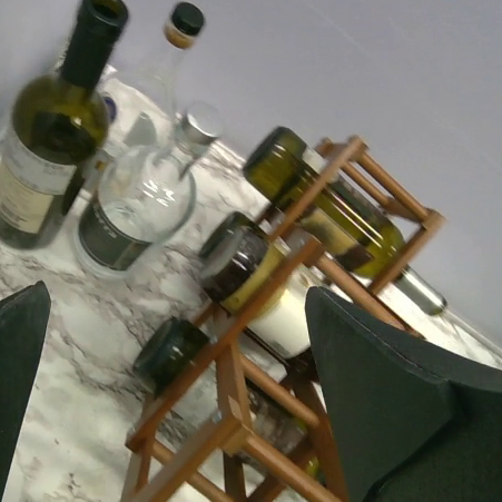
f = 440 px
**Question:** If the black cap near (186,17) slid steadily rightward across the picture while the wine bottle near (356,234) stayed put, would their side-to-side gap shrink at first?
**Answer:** Yes.

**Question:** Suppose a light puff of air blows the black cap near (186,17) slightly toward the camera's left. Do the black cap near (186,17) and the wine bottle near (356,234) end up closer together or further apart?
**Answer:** Further apart.

